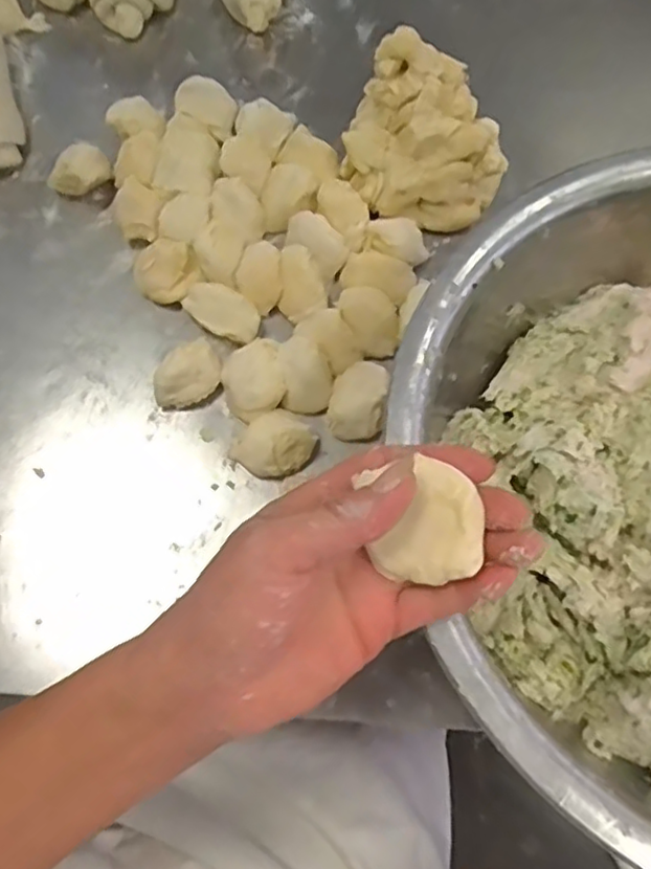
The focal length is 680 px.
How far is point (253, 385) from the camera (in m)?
0.457
